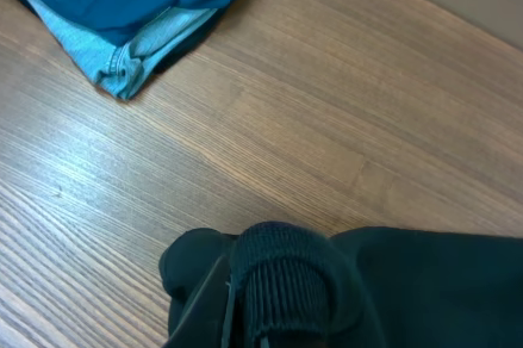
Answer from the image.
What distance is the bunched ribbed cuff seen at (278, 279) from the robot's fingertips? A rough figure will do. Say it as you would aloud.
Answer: twenty millimetres
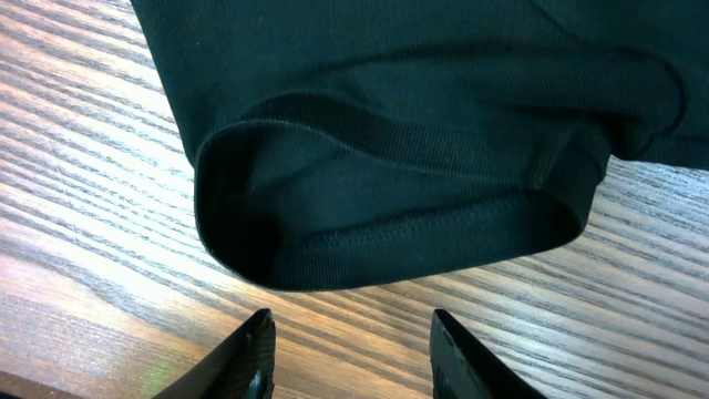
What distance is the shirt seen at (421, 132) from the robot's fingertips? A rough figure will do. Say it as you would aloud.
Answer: sixty-three millimetres
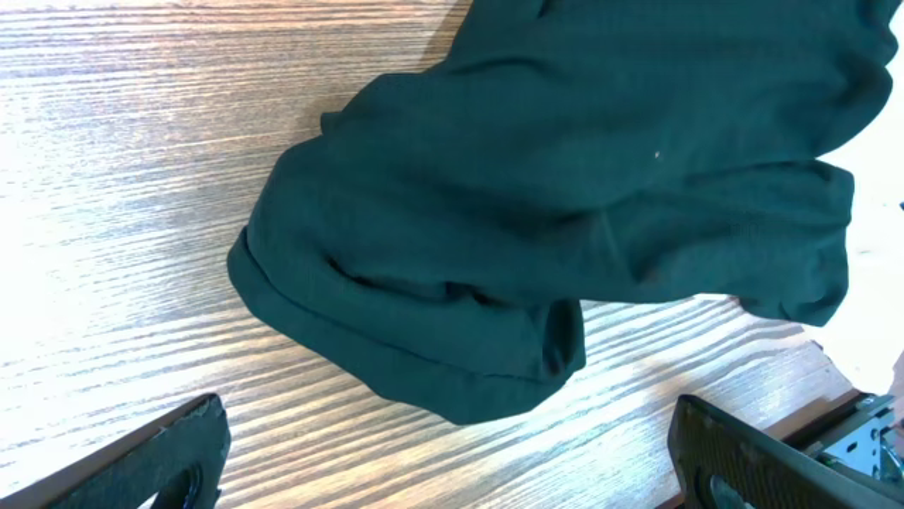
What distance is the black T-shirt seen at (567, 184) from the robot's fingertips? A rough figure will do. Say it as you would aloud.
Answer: one hundred sixty-seven millimetres
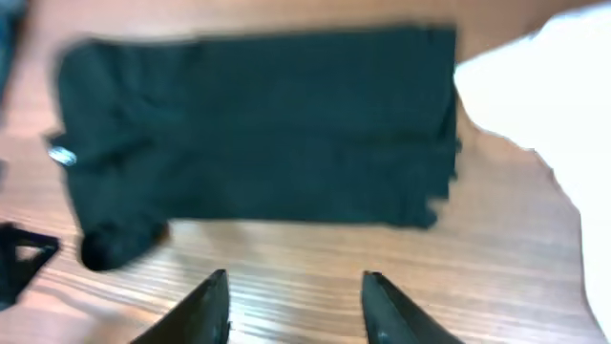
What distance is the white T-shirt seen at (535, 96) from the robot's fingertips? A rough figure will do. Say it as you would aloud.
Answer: three hundred sixty millimetres
